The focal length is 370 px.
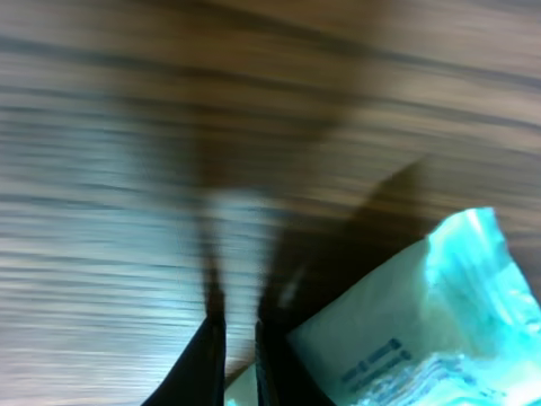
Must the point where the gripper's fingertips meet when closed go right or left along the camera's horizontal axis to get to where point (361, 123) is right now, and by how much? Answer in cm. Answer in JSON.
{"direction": "right", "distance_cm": 2.2}

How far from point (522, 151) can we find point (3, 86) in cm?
8.7

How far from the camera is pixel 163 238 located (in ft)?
0.244

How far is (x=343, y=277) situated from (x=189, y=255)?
37 millimetres

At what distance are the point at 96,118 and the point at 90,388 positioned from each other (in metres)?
0.101

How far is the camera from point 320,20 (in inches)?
1.98

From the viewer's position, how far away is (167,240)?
75mm

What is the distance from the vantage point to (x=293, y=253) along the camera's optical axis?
81mm

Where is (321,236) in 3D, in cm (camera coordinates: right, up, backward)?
(1.1, -0.7, -7.8)

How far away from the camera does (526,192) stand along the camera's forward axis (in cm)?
7.6

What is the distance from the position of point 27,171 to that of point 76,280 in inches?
1.19

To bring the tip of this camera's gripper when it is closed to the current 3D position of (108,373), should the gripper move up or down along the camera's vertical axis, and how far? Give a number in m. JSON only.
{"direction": "down", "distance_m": 0.019}

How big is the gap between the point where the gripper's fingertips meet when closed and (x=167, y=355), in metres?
0.028

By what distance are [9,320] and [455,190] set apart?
0.109 meters

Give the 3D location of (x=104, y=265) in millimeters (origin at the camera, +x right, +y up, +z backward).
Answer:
(-37, -14, -78)

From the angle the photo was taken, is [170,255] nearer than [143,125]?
No

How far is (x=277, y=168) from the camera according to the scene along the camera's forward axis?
2.58 inches

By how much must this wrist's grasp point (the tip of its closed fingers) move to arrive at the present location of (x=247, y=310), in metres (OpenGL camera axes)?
(0.001, 0.007, 0.001)

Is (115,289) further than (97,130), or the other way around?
(115,289)

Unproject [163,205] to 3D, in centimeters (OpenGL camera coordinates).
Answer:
(-2.0, -0.1, -6.9)

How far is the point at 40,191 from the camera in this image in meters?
0.064

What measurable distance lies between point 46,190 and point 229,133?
3.5 cm

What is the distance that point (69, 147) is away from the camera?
0.059 metres

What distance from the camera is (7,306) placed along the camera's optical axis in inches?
3.31

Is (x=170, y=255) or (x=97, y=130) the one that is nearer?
(x=97, y=130)
